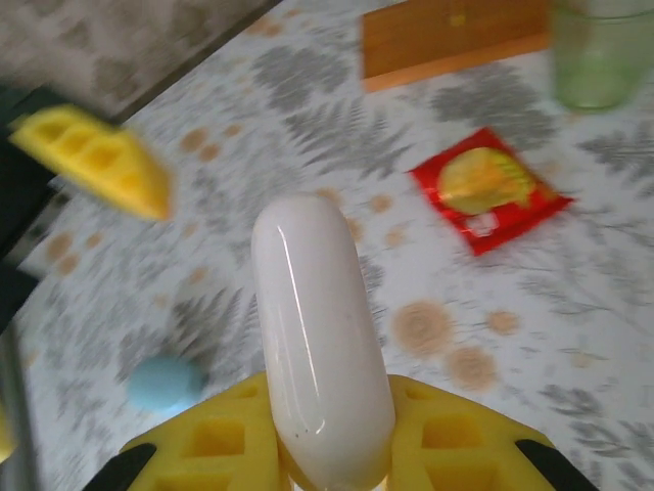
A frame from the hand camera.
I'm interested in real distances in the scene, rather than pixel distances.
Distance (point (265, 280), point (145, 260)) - 38.0 centimetres.
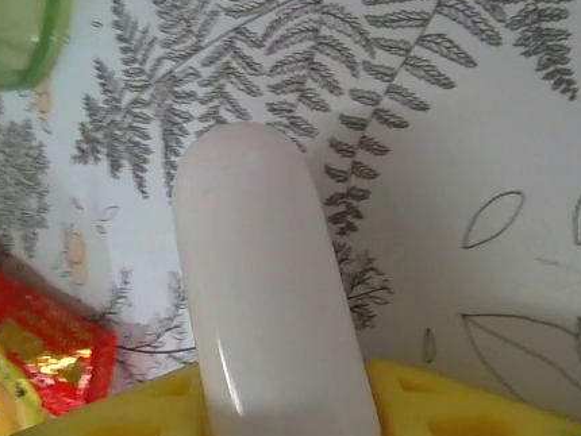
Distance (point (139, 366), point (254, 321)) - 8.8 centimetres.
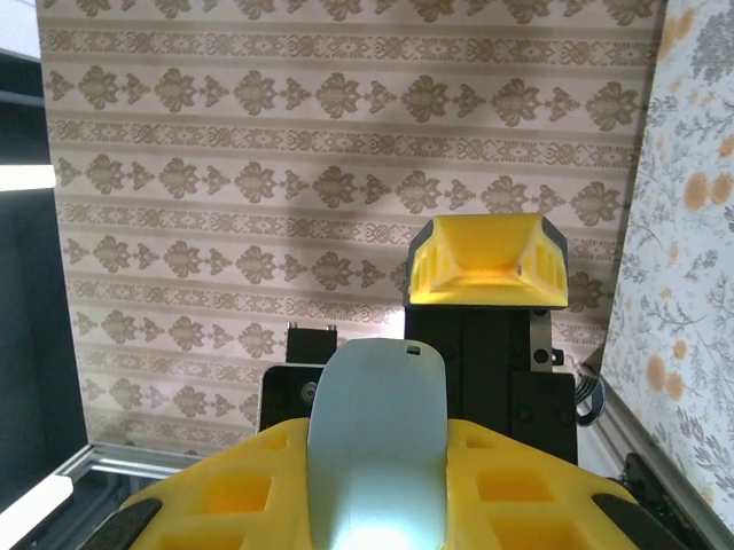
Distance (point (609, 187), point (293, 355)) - 64.2 centimetres.
